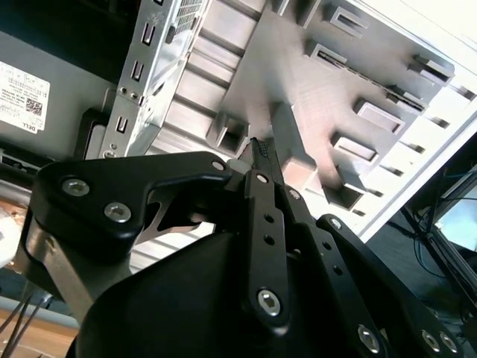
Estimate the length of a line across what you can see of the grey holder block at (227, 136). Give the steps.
Actual size ≈ 4.4 cm
Endpoints: (221, 151), (235, 118)
Apparent size = sqrt((235 - 221)^2 + (151 - 118)^2) = 36 px
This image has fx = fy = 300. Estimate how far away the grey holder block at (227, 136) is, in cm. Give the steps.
Depth = focal length * actual size / apparent size = 300 * 4.4 / 36 = 36.7 cm
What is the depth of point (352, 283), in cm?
8.4
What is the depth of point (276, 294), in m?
0.068
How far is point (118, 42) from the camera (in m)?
0.260
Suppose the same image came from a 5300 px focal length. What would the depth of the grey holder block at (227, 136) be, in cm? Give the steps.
Depth = focal length * actual size / apparent size = 5300 * 4.4 / 36 = 647.8 cm
